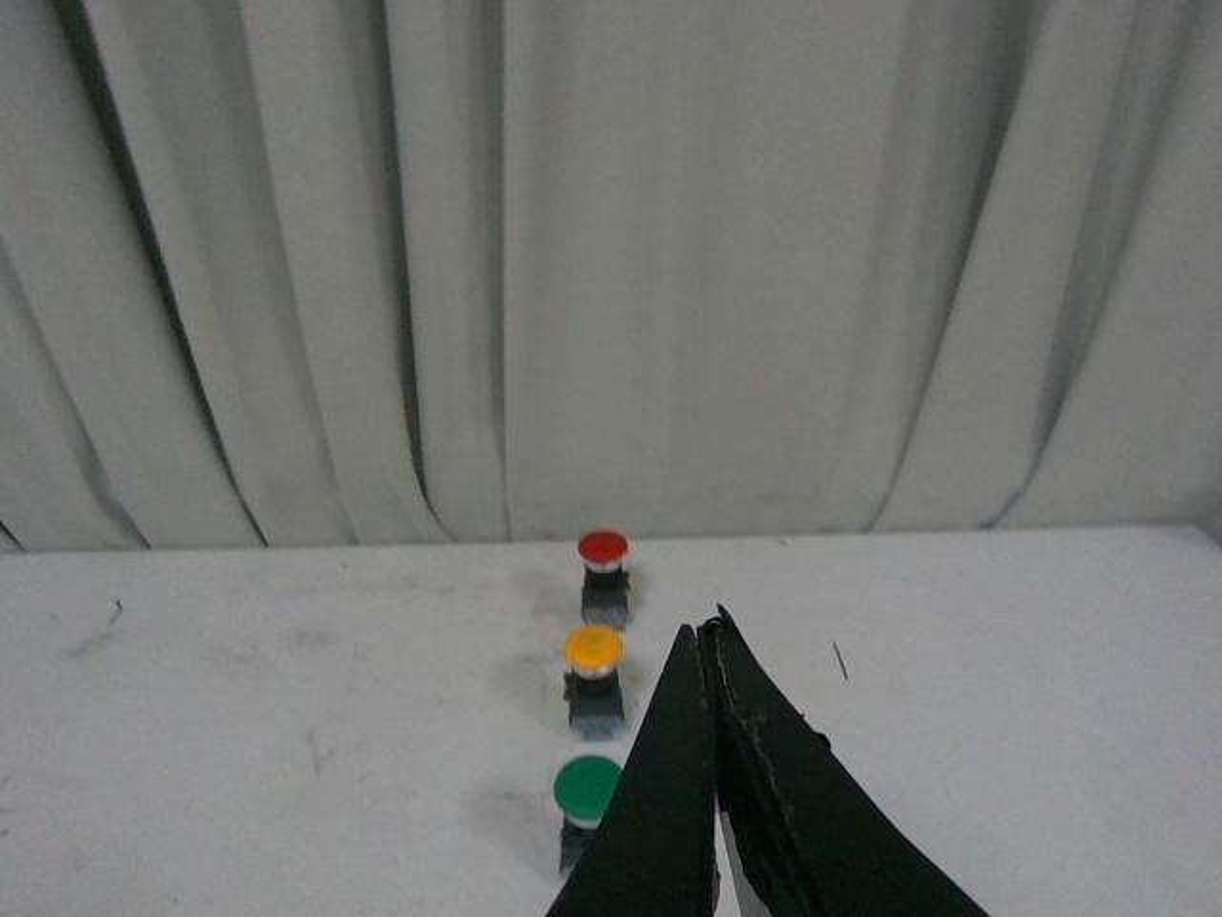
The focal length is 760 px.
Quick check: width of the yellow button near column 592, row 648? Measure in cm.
Maybe 3.5 cm.

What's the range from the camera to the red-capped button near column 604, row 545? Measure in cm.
Its depth is about 57.2 cm.

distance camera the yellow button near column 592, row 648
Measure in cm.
The depth is 47.5 cm.

